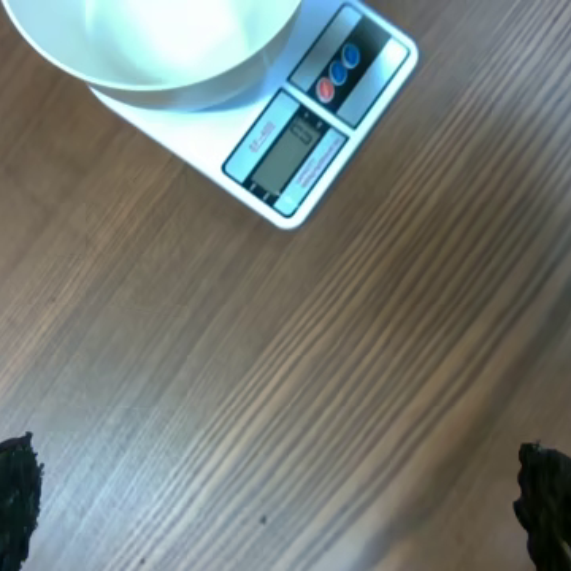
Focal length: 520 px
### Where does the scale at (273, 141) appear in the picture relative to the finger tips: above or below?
Above

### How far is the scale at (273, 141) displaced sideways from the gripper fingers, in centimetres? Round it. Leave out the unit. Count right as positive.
-1

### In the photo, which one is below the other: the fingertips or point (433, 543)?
Point (433, 543)

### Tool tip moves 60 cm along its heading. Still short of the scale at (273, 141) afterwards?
No

